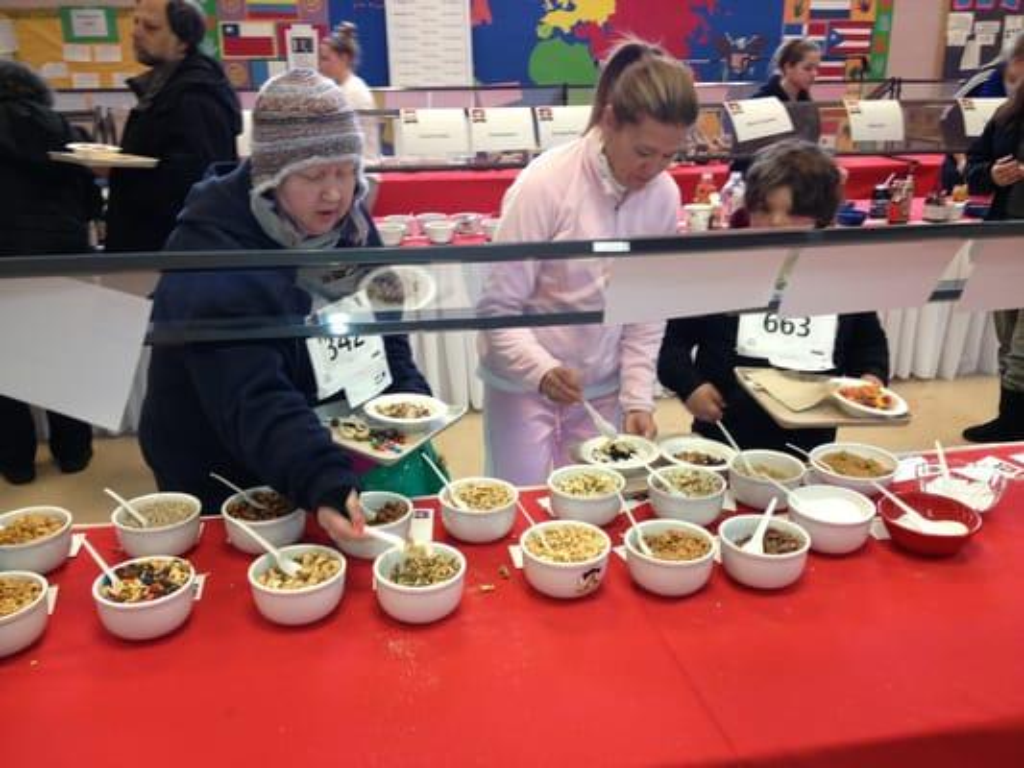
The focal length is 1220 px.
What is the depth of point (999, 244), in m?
2.23
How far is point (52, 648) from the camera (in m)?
1.97
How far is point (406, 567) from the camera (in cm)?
209.7
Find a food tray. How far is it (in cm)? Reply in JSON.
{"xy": [813, 413], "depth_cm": 252.3}
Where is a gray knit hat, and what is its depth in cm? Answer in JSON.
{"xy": [300, 127], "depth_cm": 217.7}
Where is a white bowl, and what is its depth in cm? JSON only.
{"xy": [145, 613], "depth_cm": 194.9}
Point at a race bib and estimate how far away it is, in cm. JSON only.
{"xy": [348, 358], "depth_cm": 251.1}
